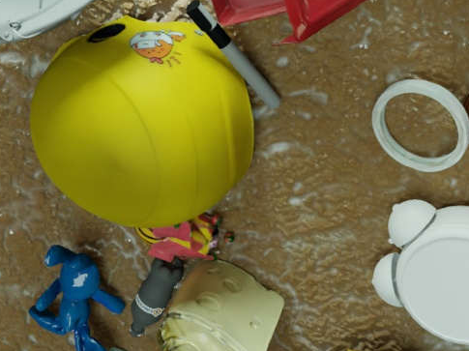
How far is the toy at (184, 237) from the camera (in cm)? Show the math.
Edges: (147, 253), (233, 234)
Actual span ≈ 9.2 cm
Span in pixels = √((233 − 147)² + (253 − 234)²) = 88 px
Focal length ≈ 890 px
Depth = focal length × actual span / span in pixels = 890 × 9.2 / 88 = 93.0 cm
